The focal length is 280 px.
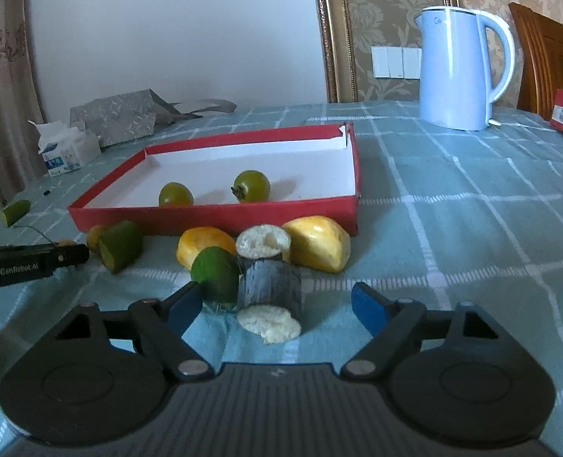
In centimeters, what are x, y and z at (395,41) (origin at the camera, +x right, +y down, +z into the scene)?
(30.6, -49.4, 59.3)

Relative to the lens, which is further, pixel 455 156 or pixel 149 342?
pixel 455 156

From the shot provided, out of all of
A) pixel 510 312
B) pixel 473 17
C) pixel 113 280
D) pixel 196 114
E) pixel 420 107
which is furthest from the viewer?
pixel 196 114

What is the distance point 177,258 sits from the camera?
20.0cm

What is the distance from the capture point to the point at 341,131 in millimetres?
349

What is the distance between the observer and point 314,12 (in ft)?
2.122

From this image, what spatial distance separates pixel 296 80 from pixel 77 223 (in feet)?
2.384

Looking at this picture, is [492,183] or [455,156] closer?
[492,183]

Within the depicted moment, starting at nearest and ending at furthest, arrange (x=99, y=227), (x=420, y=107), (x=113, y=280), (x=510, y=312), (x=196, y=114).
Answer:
1. (x=510, y=312)
2. (x=113, y=280)
3. (x=99, y=227)
4. (x=420, y=107)
5. (x=196, y=114)

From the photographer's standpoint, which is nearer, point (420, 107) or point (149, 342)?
point (149, 342)

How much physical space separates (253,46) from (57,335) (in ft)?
2.896

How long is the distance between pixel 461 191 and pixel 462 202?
0.079ft

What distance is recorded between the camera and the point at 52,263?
0.160 m

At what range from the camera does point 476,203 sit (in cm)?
22.9

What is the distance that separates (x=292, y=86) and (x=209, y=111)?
0.883 ft

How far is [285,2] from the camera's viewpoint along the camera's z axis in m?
0.637

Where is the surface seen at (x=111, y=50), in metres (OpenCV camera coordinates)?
(-0.620, -0.641, 0.748)

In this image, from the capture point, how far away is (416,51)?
23.48 inches

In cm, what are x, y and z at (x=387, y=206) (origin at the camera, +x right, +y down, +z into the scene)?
(9.6, -2.0, 24.7)

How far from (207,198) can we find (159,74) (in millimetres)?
773

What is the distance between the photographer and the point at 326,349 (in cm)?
14.2

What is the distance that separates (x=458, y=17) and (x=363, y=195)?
403mm

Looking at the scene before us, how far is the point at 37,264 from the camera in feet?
0.466
